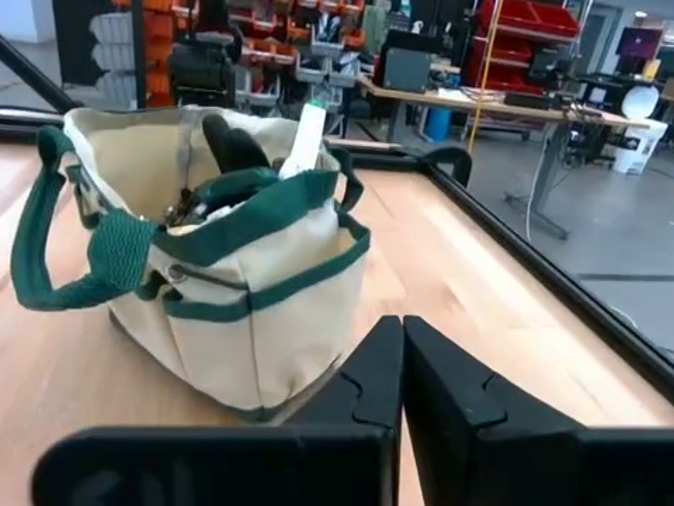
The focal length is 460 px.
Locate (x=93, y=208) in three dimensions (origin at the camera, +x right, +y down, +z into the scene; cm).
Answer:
(-11.9, -2.2, 22.5)

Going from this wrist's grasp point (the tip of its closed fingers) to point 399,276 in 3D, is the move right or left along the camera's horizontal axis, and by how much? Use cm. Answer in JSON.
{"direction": "right", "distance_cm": 4.8}

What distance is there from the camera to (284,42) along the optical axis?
7.081 ft

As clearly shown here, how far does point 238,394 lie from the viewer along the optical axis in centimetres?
24.7

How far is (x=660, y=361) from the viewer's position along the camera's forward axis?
13.87 inches

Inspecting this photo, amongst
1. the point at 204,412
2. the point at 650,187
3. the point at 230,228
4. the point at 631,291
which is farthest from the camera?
the point at 650,187

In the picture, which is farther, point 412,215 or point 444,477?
point 412,215

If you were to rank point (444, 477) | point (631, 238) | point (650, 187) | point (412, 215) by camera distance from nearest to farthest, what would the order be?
point (444, 477)
point (412, 215)
point (631, 238)
point (650, 187)

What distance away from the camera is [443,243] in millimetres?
531

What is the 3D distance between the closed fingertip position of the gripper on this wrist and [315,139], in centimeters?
16.7

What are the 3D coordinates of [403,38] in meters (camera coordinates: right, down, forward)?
(0.300, -0.960, 2.035)

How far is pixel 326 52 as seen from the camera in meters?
2.022

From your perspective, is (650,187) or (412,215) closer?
(412,215)

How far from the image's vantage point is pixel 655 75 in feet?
13.994

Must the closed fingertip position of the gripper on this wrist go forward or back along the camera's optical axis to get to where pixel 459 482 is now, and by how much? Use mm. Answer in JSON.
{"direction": "back", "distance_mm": 46}

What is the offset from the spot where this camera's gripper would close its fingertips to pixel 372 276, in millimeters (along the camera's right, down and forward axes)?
(21, 3, 333)

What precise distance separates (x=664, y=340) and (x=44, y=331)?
2300 millimetres

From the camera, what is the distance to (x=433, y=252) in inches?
20.00

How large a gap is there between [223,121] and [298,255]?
0.505ft

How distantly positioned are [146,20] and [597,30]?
413.2cm

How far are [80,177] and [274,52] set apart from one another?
7.032ft

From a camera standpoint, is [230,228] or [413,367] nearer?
[413,367]

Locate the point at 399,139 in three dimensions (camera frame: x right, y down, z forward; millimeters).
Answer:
(354, -637, 2568)

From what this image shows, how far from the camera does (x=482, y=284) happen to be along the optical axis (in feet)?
1.497

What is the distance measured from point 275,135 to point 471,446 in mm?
298

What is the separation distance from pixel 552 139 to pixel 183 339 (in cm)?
289.6

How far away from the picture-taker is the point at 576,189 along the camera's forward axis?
3734 mm
